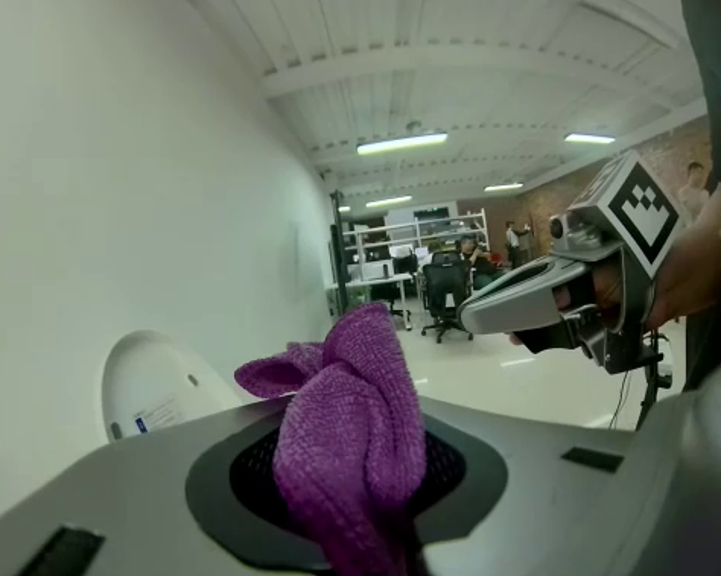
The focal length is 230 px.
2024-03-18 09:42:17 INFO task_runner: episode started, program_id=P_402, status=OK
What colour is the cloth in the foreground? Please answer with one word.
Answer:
Purple
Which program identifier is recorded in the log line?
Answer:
Program P_402
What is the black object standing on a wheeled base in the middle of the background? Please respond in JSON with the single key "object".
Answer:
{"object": "office chair"}
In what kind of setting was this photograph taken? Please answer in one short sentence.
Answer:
The photograph was taken in an indoor, office-like workspace.
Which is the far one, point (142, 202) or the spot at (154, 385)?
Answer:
point (142, 202)
